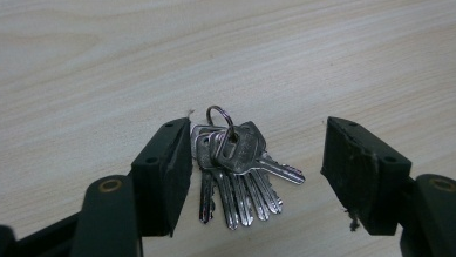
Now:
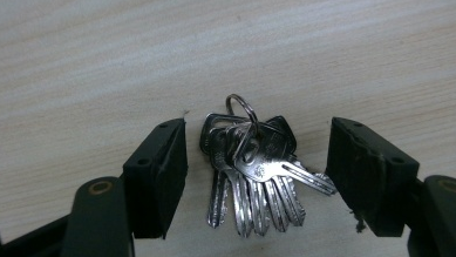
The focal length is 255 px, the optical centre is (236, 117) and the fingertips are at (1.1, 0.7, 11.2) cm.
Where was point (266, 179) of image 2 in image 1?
[244, 172]
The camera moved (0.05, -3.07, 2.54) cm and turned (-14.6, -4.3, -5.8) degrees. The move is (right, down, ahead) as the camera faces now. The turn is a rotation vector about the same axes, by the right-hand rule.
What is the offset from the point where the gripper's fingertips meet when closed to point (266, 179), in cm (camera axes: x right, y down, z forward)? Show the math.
In image 1: (244, 172)
Lens distortion: small
Corrected for the turn = (244, 172) rotated by (14.6, 4.3, 5.8) degrees = (261, 108)
Parallax in y = 108 − 179 = -71 px
Pixels from centre = 108 − 117 = -9 px
Depth = (focal length × move down − pixels from centre × move ahead) / parallax = (255 × (-3.07) − (-9) × 2.54) / (-71) = (-782.85 − (-22.86)) / (-71) = -759.99 / (-71) = 10.7 cm
Right of the camera = (x − centre x) × depth / focal length = (266 − 236) × 10.7 / 255 = 1.3 cm
Down from the camera = (y − centre y) × depth / focal length = (179 − 117) × 10.7 / 255 = 2.6 cm
From the fingertips = (right, down, depth) − fingertips = (1.3, 2.6, 10.7) − (1.1, 0.7, 11.2) = (0.2, 1.9, -0.5) cm
Between the fingers? maybe
